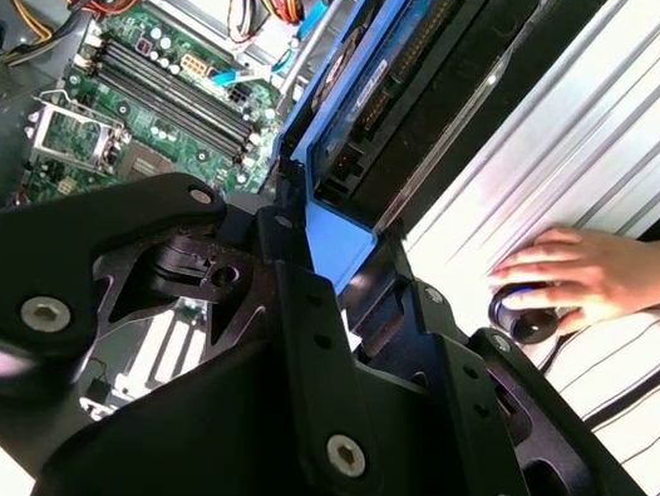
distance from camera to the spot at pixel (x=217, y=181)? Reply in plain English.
In camera coordinates, the spot at pixel (x=217, y=181) has a depth of 44.0cm.

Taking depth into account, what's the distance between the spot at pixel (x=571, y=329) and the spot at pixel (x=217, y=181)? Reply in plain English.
The spot at pixel (x=571, y=329) and the spot at pixel (x=217, y=181) are 36.5cm apart.

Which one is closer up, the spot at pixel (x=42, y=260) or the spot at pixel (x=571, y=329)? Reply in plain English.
For the spot at pixel (x=42, y=260) versus the spot at pixel (x=571, y=329), closer to the camera is the spot at pixel (x=42, y=260).

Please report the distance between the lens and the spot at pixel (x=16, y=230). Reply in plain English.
Judging by eye, the spot at pixel (x=16, y=230) is 7.4cm from the camera.

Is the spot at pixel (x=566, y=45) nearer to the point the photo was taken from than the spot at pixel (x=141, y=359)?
yep

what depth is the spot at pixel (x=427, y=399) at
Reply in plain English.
The distance between the camera and the spot at pixel (x=427, y=399) comes out to 9.2cm.

